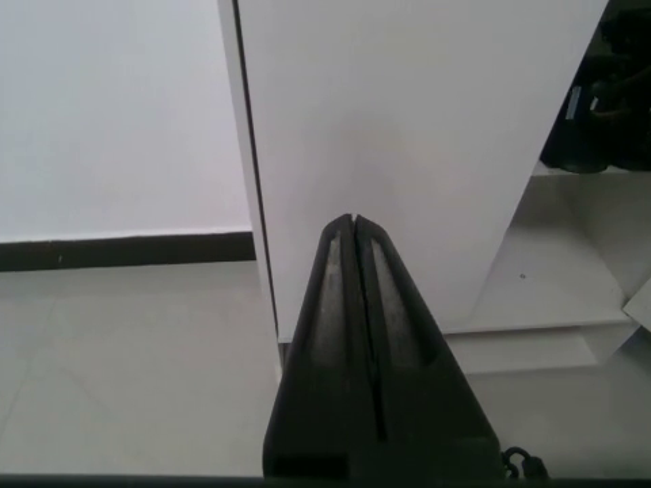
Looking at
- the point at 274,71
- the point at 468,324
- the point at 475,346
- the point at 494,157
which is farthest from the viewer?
the point at 475,346

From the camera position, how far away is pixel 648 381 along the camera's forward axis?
73.8 cm

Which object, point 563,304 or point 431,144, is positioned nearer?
point 431,144

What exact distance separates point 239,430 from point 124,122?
0.501m

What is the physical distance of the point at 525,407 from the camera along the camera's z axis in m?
0.709

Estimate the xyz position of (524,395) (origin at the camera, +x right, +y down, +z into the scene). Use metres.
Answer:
(0.325, 0.248, 0.722)

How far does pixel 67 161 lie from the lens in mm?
692

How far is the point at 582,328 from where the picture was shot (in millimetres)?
764

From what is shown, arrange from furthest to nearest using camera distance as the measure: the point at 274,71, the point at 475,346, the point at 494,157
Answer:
the point at 475,346, the point at 494,157, the point at 274,71

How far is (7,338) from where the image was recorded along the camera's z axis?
75.4 cm

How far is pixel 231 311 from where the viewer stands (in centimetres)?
79.3

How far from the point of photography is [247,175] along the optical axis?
390 millimetres

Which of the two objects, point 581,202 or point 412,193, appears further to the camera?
point 581,202

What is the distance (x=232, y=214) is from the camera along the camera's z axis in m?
0.788

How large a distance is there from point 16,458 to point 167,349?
0.262 meters

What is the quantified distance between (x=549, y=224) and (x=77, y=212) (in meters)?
0.809

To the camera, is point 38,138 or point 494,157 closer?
point 494,157

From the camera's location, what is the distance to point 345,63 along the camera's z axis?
330 millimetres

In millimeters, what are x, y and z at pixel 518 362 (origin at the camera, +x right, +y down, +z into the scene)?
(326, 201, 748)

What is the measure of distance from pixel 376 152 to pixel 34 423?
67.9cm

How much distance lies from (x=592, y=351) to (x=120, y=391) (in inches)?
31.44

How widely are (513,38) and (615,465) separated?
25.74 inches

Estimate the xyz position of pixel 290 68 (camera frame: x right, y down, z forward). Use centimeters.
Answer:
(-2.7, -13.1, 32.9)
